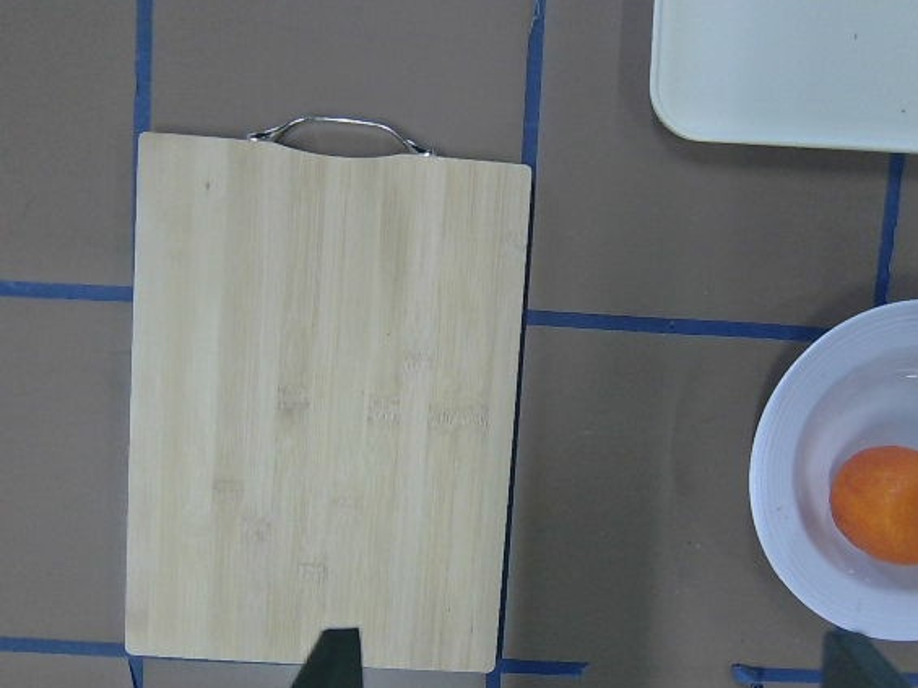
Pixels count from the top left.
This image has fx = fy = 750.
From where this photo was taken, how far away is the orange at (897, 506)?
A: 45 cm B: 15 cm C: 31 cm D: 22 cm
A
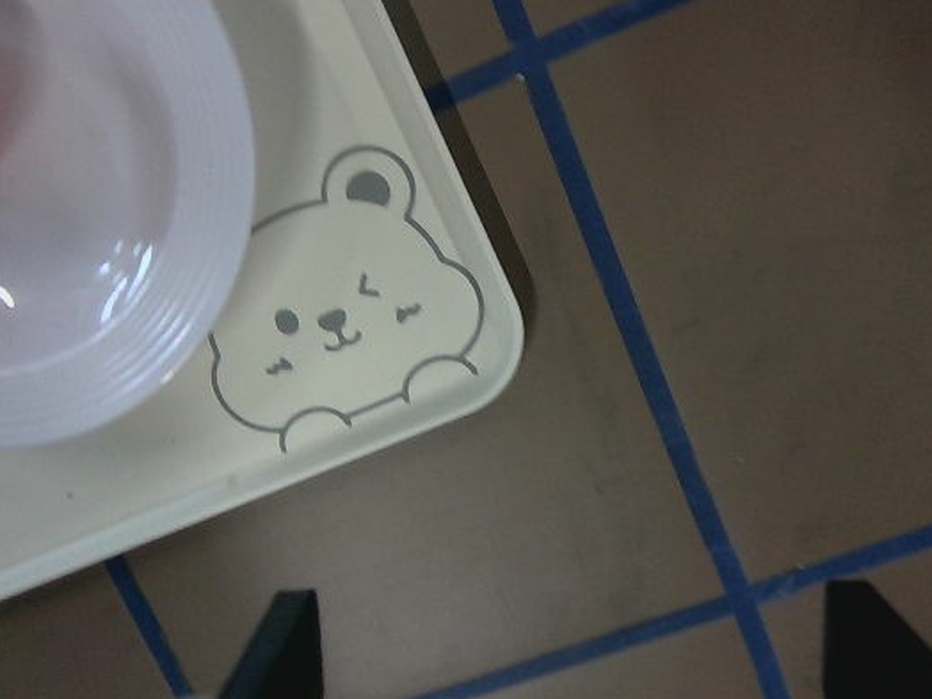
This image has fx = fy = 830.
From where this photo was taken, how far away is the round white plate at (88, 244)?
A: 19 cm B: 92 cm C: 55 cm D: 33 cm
D
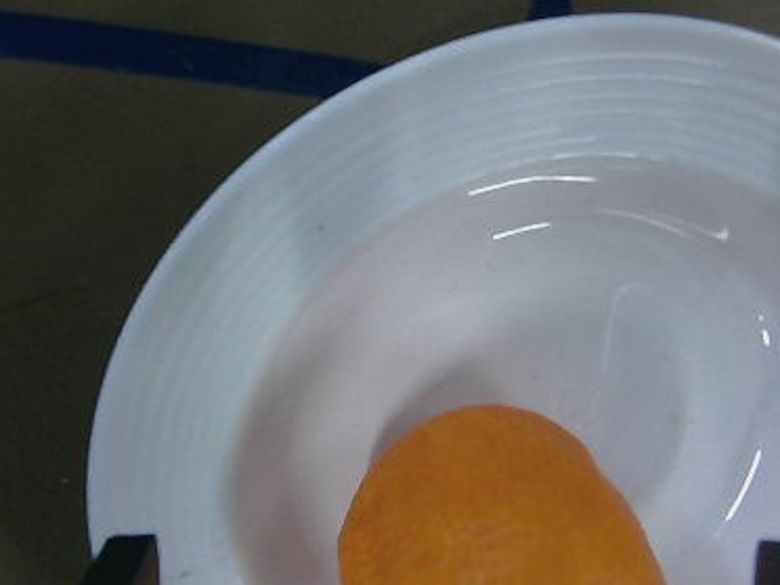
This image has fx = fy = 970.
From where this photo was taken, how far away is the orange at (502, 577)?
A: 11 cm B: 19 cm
B
